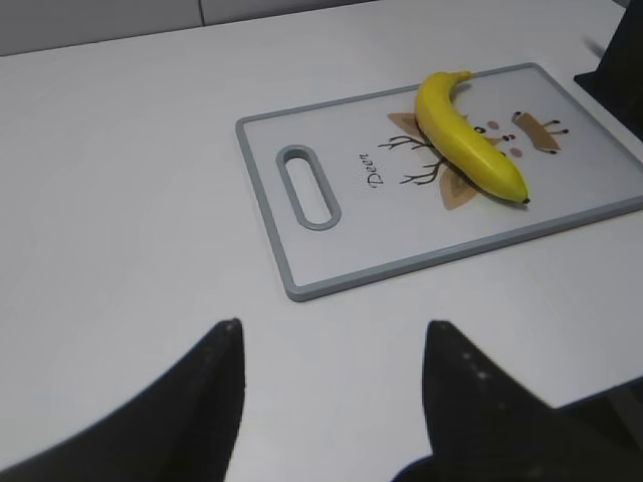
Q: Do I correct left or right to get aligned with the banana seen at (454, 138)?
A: right
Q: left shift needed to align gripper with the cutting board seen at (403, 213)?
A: no
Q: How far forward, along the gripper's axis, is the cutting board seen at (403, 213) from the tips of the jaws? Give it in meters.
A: 0.310
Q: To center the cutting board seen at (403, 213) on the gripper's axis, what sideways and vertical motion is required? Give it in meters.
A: right 0.068 / down 0.075
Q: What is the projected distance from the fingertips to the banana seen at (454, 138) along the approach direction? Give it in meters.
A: 0.350
